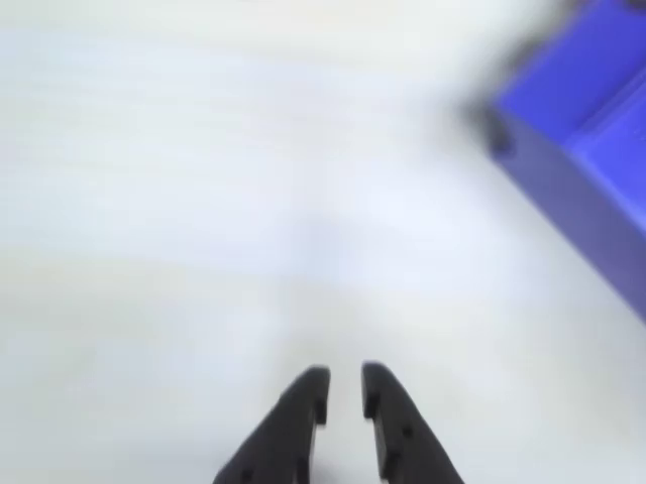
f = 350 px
Q: How far back from the lens is pixel (x=292, y=288)? Use cm. A rough figure will do. Spell it out.
A: Nineteen centimetres.
Q: For this image, is pixel (x=339, y=26) less than 10 centimetres away from the camera?
A: No.
Q: Pixel (x=157, y=56) — depth? Use cm. A rough figure will do. Spell it out.
A: Twenty-one centimetres.
Q: Under 8 centimetres from the camera, pixel (x=372, y=277)?
A: No.
Q: What's the distance to pixel (x=525, y=33) from the camera position? Use cm. A rough figure will do. Spell it out.
A: Twenty-one centimetres.
Q: I'd like to know the distance between pixel (x=292, y=288) and pixel (x=372, y=277). Use cm. A rough figure will do. Spell it out.
A: Four centimetres.
Q: What's the distance to pixel (x=120, y=21) from the camera position? Use cm. A rough figure will do. Spell it out.
A: Twenty-one centimetres.
Q: What's the straight distance from pixel (x=525, y=33) over to pixel (x=120, y=21)? Use cm. A rough figure will do. Spell it out.
A: Twenty-four centimetres.
